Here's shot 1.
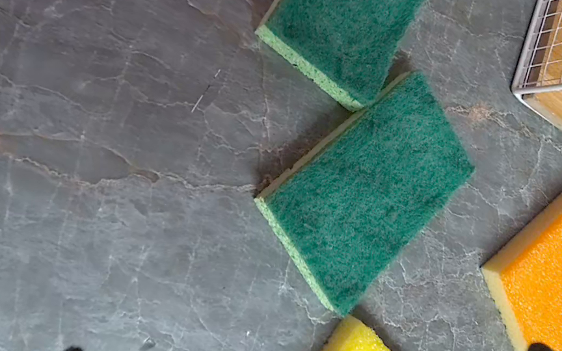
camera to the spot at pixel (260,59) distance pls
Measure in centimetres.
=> 23.1 centimetres.
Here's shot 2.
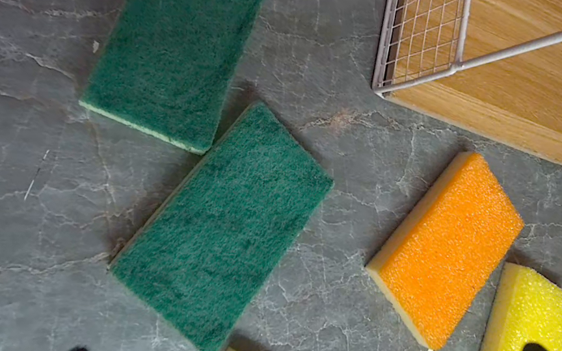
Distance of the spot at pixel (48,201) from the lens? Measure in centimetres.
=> 23.6 centimetres.
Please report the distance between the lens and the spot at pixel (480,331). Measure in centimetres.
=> 34.2 centimetres.
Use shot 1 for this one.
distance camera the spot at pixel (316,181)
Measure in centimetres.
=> 22.4 centimetres.
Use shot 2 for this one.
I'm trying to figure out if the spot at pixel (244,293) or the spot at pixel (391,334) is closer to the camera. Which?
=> The spot at pixel (244,293).
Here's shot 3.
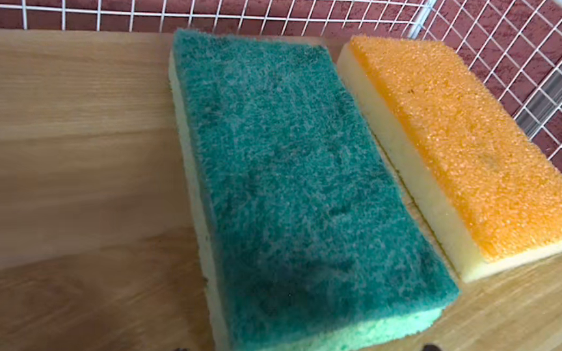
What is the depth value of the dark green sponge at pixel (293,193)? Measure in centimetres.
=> 13.6 centimetres.
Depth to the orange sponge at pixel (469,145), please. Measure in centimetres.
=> 18.4 centimetres.
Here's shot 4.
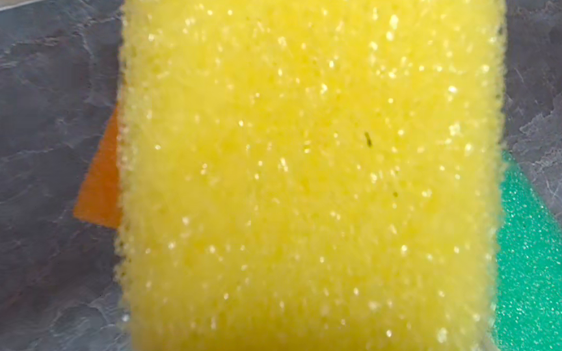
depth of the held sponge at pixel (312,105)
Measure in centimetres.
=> 7.5 centimetres.
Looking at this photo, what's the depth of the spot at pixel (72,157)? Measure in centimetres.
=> 24.1 centimetres.
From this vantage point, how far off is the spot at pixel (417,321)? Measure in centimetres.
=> 7.8 centimetres.
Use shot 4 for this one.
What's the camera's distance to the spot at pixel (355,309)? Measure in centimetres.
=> 7.8 centimetres.
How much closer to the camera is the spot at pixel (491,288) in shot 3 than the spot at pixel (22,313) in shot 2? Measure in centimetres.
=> 6.5 centimetres.
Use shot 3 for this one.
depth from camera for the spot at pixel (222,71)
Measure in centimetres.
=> 16.2 centimetres.
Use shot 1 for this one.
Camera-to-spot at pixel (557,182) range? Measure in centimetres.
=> 31.2 centimetres.
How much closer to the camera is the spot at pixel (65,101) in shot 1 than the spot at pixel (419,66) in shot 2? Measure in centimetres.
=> 10.2 centimetres.
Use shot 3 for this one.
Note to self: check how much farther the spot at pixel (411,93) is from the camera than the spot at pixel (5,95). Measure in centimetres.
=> 4.3 centimetres.
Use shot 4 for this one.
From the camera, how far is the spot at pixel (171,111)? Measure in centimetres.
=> 7.6 centimetres.
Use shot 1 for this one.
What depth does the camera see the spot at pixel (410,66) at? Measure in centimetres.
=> 26.6 centimetres.
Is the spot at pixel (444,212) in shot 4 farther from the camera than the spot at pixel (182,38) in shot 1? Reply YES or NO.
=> NO.
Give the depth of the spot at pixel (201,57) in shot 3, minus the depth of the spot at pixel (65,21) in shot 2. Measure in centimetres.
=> -7.1 centimetres.
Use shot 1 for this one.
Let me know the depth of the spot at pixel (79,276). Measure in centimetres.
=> 20.6 centimetres.
